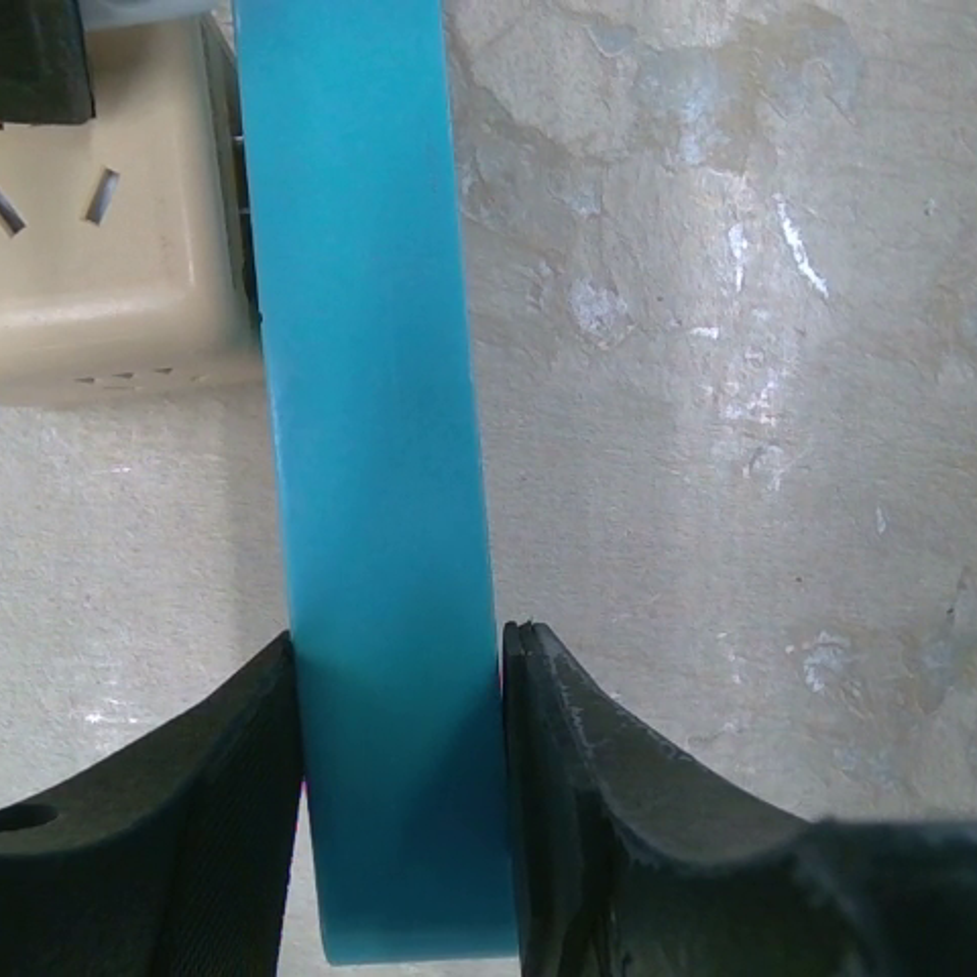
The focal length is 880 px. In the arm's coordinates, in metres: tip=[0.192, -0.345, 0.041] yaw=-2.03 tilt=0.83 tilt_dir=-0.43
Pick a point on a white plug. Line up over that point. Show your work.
White plug: pixel (25, 249)
Spot straight below the gripper: (420, 639)
Gap right in the image: about -0.052 m
Gap up in the image: about 0.057 m
Image right, in the arm's axes = (cos(yaw), sin(yaw)) = (cos(-2.03), sin(-2.03)) = (-0.443, -0.896)
Image up, in the arm's axes = (-sin(yaw), cos(yaw)) = (0.896, -0.443)
Move = gap right * image right + gap up * image up = -0.052 * (-0.443, -0.896) + 0.057 * (0.896, -0.443) = (0.074, 0.021) m
Target = tip + move = (0.192, -0.345) + (0.074, 0.021) = (0.266, -0.324) m
Distance to move = sqrt(0.074^2 + 0.021^2) = 0.077 m
Lined up to begin with (within 0.02 m)? 0.077 >= 0.02, so no
